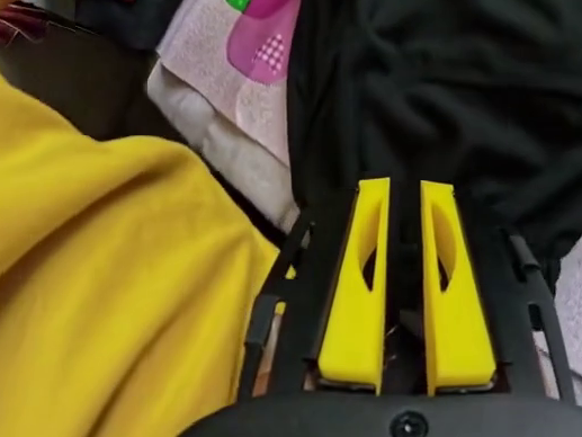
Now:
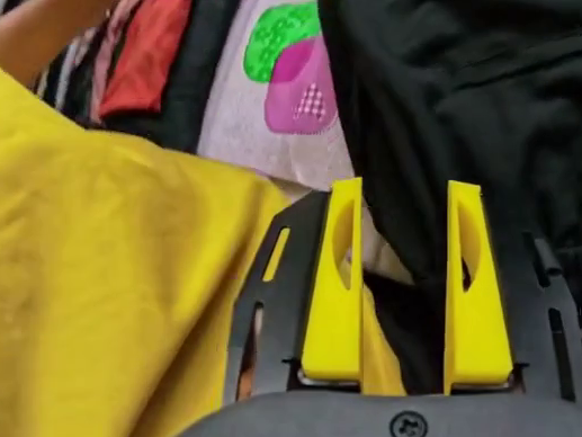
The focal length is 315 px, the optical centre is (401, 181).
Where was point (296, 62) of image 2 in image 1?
[273, 2]
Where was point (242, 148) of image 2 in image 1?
[198, 67]
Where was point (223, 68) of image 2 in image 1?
out of view
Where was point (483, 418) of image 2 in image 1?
on the gripper
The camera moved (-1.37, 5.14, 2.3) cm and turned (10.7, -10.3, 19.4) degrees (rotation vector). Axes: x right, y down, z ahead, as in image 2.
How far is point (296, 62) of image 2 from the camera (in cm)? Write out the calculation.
Same point in image 1: (273, 2)
Lens distortion: too large to triangulate
Depth ≈ 36.6 cm
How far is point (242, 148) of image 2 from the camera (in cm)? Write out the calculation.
Same point in image 1: (198, 67)
Lens distortion: too large to triangulate
Depth ≈ 38.7 cm
